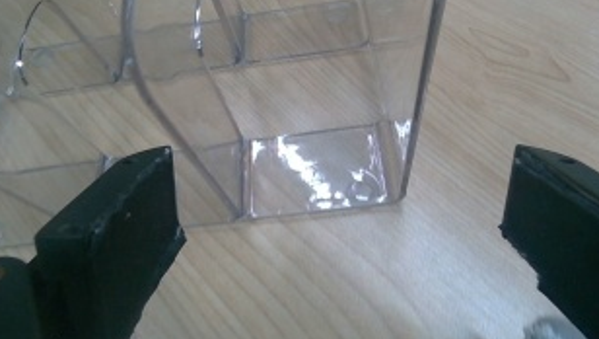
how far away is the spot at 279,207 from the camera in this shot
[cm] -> It's 21.6 centimetres away.
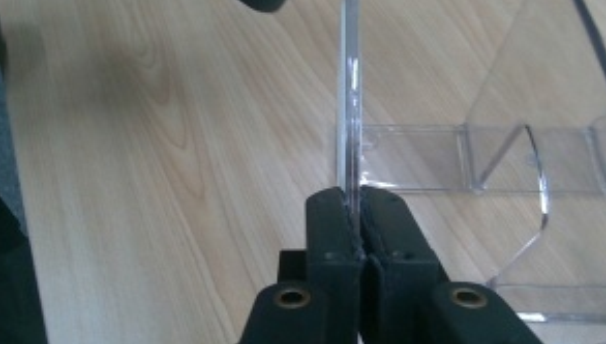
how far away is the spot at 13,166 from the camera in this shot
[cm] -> It's 102.4 centimetres away.
